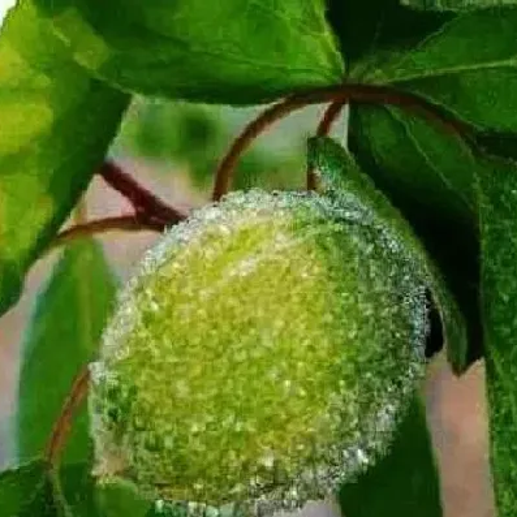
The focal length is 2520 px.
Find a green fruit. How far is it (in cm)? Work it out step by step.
Location: (259, 353)
Edges: (100, 475), (400, 244)
Apparent size = √((400 - 100)² + (475 - 244)²) = 379 px
Physical size ≈ 3.3 cm
Distance = focal length · physical size / apparent size = 2520 · 3.3 / 379 = 21.9 cm
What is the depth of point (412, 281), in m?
0.229
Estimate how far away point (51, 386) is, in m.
0.319
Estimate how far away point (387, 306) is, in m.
0.225
